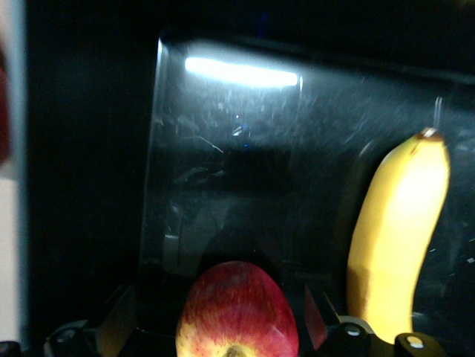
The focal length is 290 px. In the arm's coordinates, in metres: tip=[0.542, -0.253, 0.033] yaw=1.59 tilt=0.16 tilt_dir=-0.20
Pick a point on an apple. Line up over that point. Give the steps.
Apple: pixel (238, 313)
Spot straight below the gripper: (221, 290)
Offset right in the picture ≈ 0.010 m
Offset up in the picture ≈ -0.002 m
Picture right, in the arm's axes = (cos(yaw), sin(yaw)) = (cos(1.59), sin(1.59)) = (-0.019, 1.000)
Picture up, in the arm's axes = (-sin(yaw), cos(yaw)) = (-1.000, -0.019)
Move = offset right * picture right + offset up * picture up = 0.010 * (-0.019, 1.000) + (-0.002) * (-1.000, -0.019) = (0.002, 0.010) m
New position = tip + move = (0.542, -0.253) + (0.002, 0.010) = (0.544, -0.243) m
Length of the move = sqrt(0.002^2 + 0.010^2) = 0.010 m
Lined up to begin with (within 0.02 m)? 0.010 < 0.02, so yes
